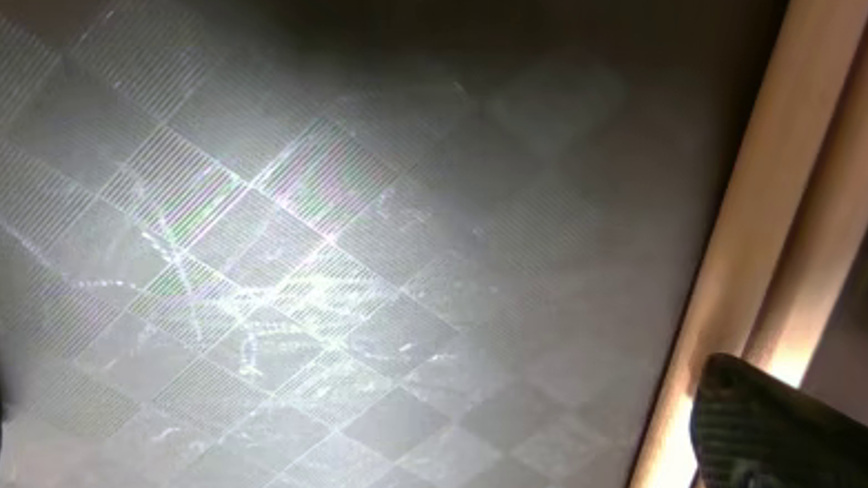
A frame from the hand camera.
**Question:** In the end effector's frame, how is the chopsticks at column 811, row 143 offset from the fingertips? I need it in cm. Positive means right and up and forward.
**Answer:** [5.7, 3.7, 0.7]

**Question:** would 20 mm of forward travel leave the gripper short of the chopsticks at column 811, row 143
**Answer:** no

